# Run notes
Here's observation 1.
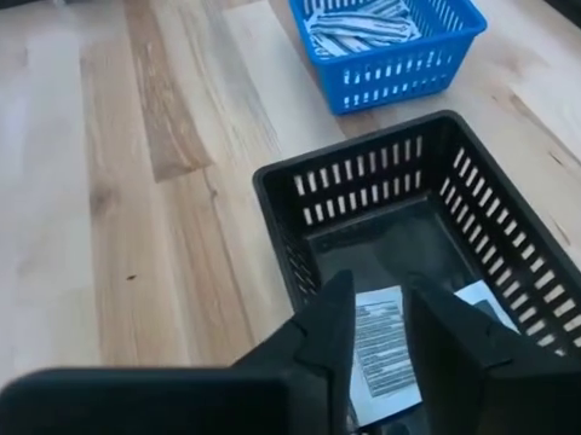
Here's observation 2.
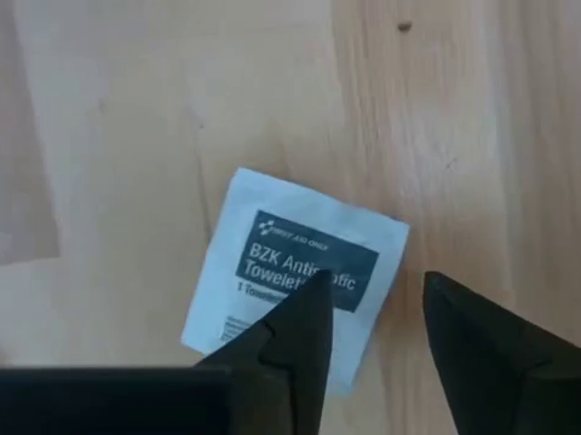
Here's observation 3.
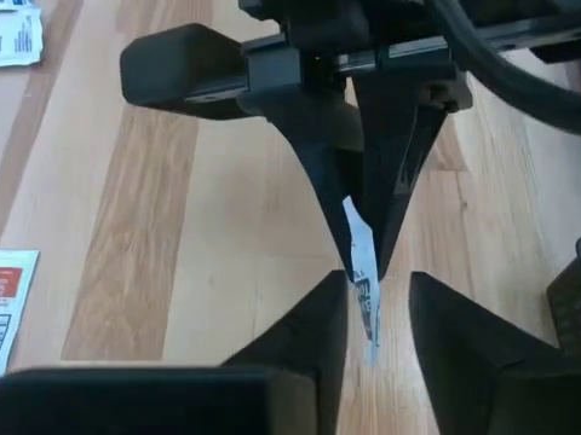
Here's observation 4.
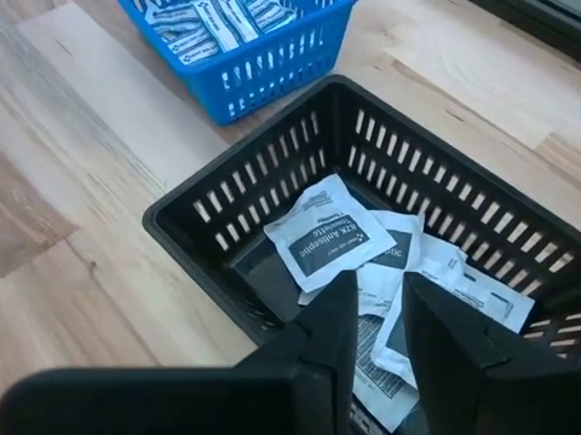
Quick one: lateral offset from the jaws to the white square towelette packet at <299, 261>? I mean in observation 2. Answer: Close to 0.9 inches to the left.
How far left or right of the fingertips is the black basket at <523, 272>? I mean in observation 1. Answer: About 2.9 inches to the right.
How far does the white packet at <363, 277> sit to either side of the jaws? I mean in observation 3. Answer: For the white packet at <363, 277>: 0.1 inches to the left.
